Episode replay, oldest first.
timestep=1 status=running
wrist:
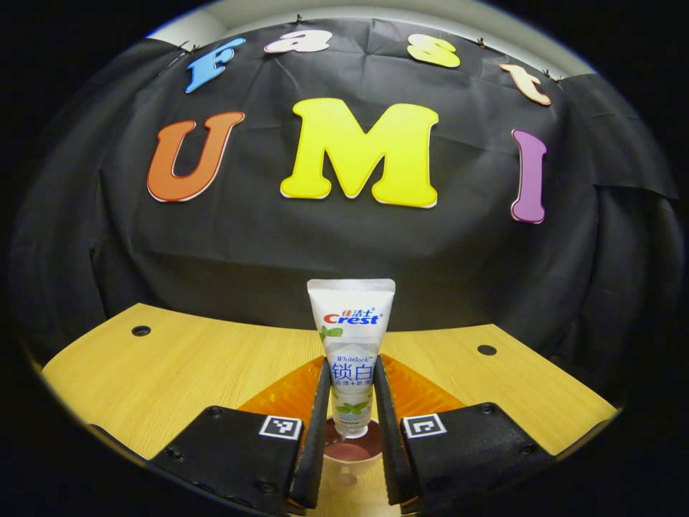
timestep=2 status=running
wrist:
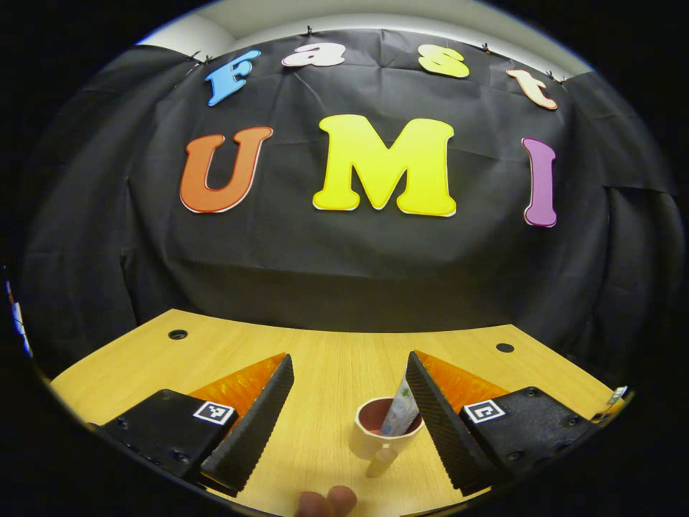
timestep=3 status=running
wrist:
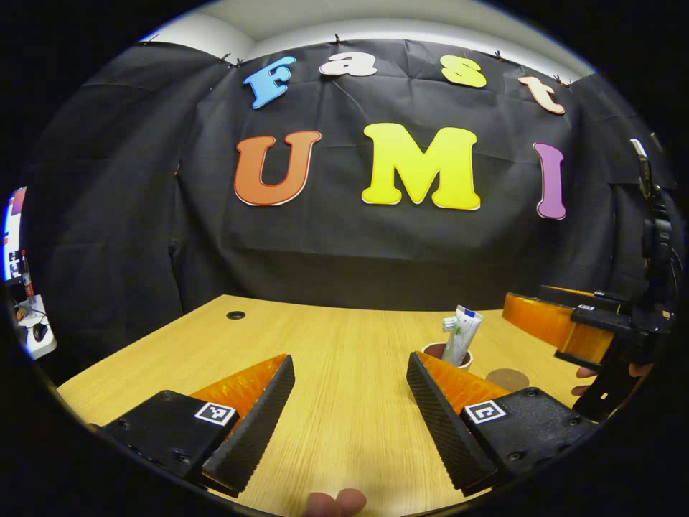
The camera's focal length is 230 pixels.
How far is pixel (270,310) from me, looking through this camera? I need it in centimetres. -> Approximately 56.2 centimeters.
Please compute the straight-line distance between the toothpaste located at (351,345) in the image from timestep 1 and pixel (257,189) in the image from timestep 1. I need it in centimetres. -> Straight line: 43.9 centimeters.
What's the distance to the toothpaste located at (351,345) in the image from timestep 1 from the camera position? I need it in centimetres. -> It's about 12.6 centimeters away.
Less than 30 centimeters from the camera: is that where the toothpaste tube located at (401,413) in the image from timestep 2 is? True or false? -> True.
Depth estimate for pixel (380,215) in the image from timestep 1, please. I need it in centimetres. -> Depth: 48.1 centimeters.
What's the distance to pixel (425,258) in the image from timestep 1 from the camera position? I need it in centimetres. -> 50.1 centimeters, roughly.
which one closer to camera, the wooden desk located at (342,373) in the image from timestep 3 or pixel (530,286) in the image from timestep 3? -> The wooden desk located at (342,373) in the image from timestep 3 is nearer the lens.
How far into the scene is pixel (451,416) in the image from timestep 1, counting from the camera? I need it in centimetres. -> The camera is 6.2 centimeters from pixel (451,416) in the image from timestep 1.
